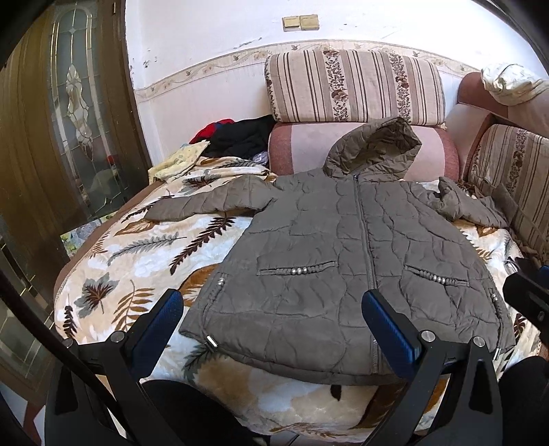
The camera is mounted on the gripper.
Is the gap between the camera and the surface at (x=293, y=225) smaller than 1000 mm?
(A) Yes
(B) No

A

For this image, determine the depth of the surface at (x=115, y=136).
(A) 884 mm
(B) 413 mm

A

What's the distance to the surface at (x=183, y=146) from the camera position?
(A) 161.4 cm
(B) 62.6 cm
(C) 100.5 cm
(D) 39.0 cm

C

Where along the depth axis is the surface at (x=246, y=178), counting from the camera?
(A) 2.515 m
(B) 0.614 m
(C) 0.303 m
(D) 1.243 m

B

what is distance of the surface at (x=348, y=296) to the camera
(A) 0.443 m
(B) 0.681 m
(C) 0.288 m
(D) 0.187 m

C

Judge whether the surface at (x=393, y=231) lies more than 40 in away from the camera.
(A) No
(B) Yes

A

